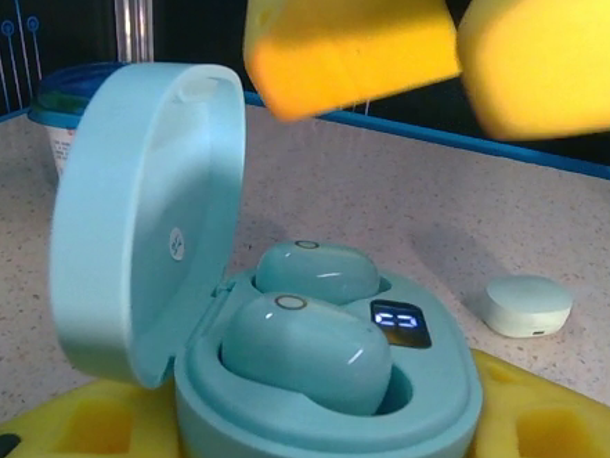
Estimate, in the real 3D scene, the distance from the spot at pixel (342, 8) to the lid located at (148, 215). 2.6 in
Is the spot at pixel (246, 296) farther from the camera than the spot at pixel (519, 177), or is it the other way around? The spot at pixel (519, 177)
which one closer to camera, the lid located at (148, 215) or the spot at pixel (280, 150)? The lid located at (148, 215)
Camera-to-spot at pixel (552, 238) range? 18.5 in
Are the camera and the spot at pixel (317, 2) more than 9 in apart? No
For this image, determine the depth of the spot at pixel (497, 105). 2.3 in
